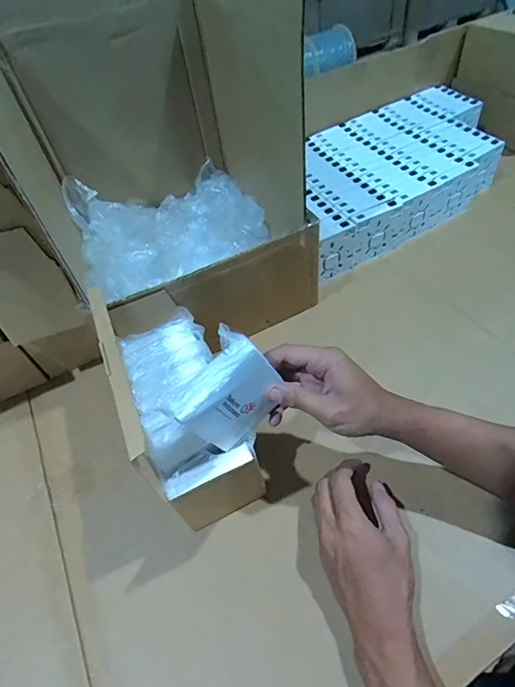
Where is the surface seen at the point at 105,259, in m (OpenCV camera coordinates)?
(-0.197, -0.108, 0.528)

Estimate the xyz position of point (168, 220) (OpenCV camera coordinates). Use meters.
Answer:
(-0.134, -0.184, 0.611)

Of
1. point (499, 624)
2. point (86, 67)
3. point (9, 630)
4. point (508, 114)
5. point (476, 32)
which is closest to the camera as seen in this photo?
point (499, 624)

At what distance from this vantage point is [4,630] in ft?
1.289

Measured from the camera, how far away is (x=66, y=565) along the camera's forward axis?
0.426 meters

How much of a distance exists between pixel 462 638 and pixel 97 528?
0.376 metres

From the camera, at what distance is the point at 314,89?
2.928ft

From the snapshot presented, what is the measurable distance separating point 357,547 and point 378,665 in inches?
3.26

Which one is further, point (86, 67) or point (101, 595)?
point (86, 67)

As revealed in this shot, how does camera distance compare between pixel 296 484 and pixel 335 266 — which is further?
pixel 335 266

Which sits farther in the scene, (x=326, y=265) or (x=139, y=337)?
(x=326, y=265)

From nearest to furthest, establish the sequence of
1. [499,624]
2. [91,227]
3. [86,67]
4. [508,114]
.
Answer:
[499,624], [86,67], [91,227], [508,114]

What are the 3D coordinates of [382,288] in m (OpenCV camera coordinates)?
(0.200, -0.087, 0.640)

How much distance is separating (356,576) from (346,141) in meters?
0.728

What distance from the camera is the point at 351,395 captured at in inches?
14.07

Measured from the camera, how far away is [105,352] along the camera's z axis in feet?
1.184

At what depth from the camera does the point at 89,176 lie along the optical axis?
24.62 inches

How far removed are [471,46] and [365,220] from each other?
49.0 centimetres

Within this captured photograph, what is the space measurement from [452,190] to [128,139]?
0.536m

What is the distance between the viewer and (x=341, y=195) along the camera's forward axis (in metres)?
0.659

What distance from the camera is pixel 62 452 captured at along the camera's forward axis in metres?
0.517

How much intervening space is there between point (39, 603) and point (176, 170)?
0.624m

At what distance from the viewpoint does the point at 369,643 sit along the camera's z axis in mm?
320
